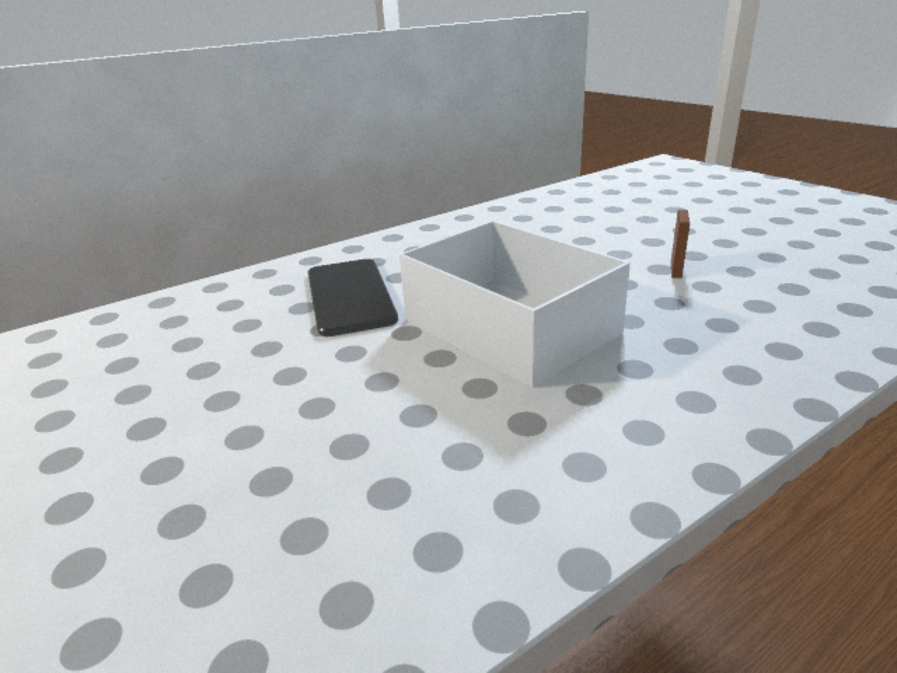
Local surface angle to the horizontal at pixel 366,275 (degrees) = 0
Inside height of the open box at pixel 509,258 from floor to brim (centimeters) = 6
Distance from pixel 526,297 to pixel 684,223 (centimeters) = 17
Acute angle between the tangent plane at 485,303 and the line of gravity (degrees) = 0
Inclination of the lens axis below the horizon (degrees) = 30
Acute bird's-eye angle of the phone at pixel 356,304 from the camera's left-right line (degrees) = 75
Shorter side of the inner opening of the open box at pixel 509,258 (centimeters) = 11
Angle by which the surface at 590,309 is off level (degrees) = 90
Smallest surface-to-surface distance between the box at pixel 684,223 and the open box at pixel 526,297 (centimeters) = 13
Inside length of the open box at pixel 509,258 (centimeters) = 15
